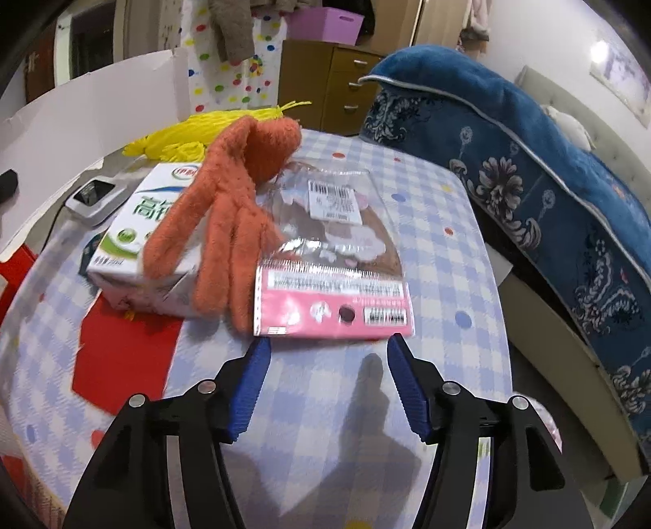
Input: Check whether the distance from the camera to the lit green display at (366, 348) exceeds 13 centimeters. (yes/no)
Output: Not in this picture.
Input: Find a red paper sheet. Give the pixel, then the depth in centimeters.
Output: (122, 354), 10 centimeters
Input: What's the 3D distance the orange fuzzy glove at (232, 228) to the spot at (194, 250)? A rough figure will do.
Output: Approximately 2 centimeters.
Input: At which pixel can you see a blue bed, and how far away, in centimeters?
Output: (529, 171), 28 centimeters
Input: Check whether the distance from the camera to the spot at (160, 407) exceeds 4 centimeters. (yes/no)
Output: Yes.
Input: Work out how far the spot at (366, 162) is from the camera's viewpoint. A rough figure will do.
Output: Approximately 27 centimeters.
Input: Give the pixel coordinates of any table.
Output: (427, 203)
